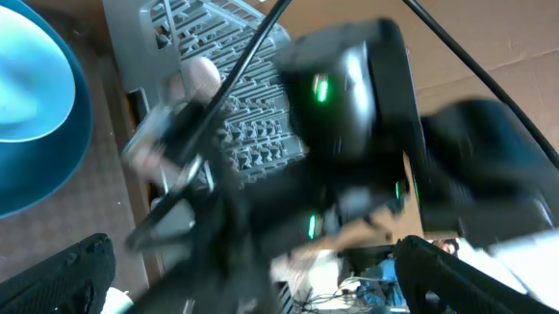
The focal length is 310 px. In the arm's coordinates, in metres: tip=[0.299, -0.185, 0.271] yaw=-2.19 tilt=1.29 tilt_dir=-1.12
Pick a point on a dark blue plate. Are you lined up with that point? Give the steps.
Dark blue plate: pixel (3, 175)
Spot straight below the gripper: left of the picture
Gap right in the picture: about 0.016 m
Gap up in the picture: about 0.093 m
Picture right, in the arm's axes = (cos(yaw), sin(yaw)) = (cos(-2.19), sin(-2.19)) = (-0.580, -0.814)
Picture up, in the arm's axes = (-sin(yaw), cos(yaw)) = (0.814, -0.580)
Move = gap right * picture right + gap up * picture up = 0.016 * (-0.580, -0.814) + 0.093 * (0.814, -0.580) = (0.066, -0.067) m
Target = tip + move = (0.299, -0.185) + (0.066, -0.067) = (0.365, -0.252) m
Length of the move = sqrt(0.066^2 + (-0.067)^2) = 0.094 m
Lined up (within 0.02 m)? 0.094 >= 0.02, so no
